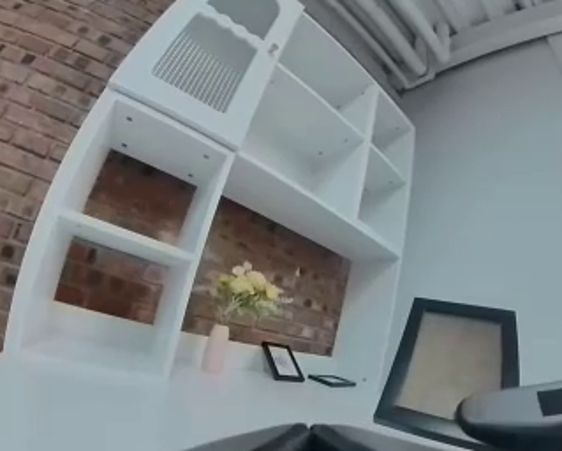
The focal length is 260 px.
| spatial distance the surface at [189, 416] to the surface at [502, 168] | 1.449 m |
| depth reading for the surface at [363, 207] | 1.142 m |
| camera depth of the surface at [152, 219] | 0.749 m |
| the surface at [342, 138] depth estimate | 0.906 m |
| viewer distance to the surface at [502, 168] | 1.006 m |
